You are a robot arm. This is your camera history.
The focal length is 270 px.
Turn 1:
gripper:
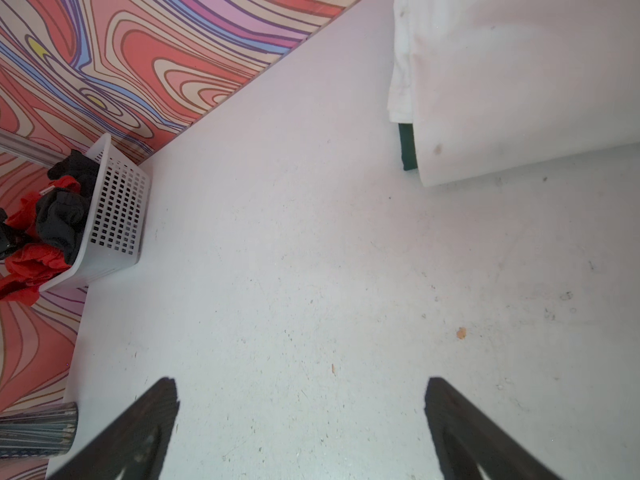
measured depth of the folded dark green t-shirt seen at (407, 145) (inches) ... 9.8
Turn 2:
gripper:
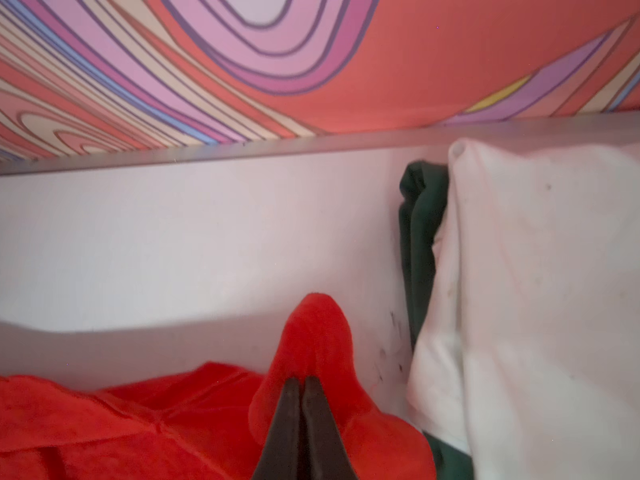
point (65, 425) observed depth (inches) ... 7.4
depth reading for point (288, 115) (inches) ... 11.1
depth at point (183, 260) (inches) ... 9.9
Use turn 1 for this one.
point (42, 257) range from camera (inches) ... 16.2
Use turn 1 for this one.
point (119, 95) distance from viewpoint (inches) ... 19.8
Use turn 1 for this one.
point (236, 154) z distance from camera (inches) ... 16.3
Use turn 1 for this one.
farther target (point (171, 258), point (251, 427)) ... point (171, 258)
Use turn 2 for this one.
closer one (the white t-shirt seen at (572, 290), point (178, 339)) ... white t-shirt seen at (572, 290)
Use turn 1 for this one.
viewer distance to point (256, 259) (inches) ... 13.1
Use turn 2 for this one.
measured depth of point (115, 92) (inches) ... 10.1
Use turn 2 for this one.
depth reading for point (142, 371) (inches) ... 8.7
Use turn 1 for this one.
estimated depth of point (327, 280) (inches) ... 10.7
